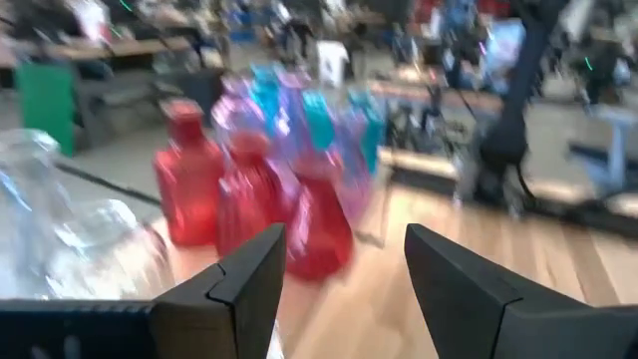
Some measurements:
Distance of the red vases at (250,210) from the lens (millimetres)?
The red vases at (250,210) sit 265 mm from the camera.
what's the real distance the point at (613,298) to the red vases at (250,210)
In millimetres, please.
The distance from the point at (613,298) to the red vases at (250,210) is 532 mm.
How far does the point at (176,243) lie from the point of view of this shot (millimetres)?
In this image, the depth of the point at (176,243) is roughly 296 mm.
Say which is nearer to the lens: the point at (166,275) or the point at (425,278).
Comparing the point at (166,275) with the point at (425,278), the nearer to the camera is the point at (425,278).
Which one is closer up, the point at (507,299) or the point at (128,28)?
Between the point at (128,28) and the point at (507,299), the nearer to the camera turns out to be the point at (507,299).
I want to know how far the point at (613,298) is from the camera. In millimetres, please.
The point at (613,298) lies at roughly 456 mm from the camera.
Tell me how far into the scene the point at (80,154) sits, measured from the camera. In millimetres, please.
The photo places the point at (80,154) at a depth of 2798 mm.
